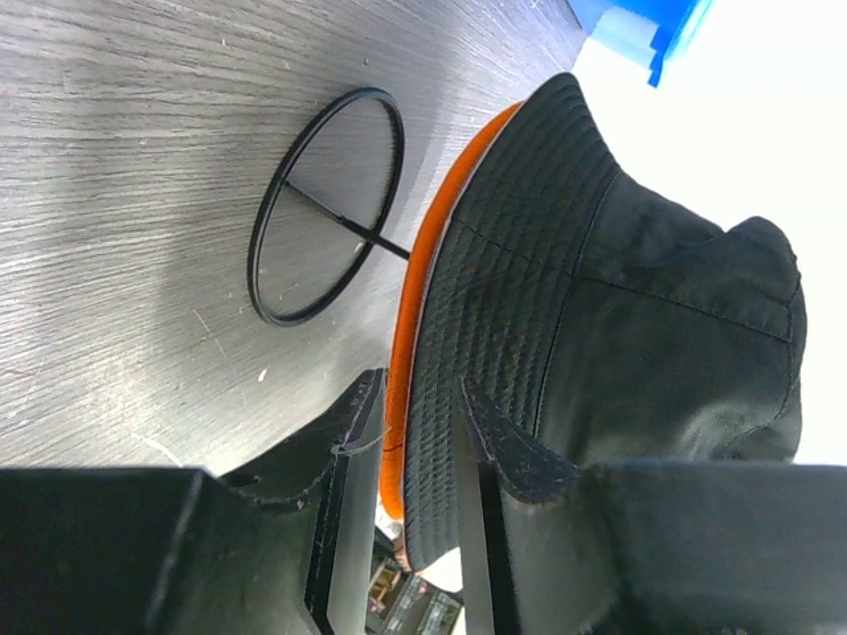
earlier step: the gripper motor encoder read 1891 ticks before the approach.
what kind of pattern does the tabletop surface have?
grey wood grain streaks

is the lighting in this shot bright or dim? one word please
bright

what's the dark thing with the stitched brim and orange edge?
it's a bucket hat.

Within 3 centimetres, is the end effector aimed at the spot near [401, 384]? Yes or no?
no

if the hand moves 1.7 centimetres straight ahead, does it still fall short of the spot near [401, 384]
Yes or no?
yes

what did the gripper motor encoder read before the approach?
it read 1891 ticks.

